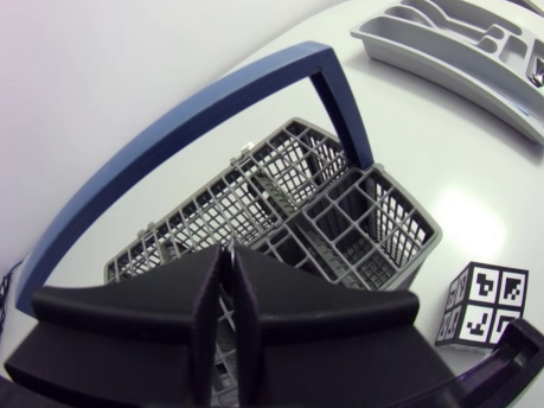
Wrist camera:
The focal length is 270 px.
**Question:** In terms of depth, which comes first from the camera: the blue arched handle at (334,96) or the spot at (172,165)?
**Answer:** the blue arched handle at (334,96)

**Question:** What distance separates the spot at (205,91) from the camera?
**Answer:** 9.5 cm

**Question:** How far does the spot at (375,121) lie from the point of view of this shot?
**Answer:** 33.2 cm

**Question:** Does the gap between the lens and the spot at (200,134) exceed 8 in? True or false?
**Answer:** false

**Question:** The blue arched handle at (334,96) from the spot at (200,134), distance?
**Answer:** 6.4 cm

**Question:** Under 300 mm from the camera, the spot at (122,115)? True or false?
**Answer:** false

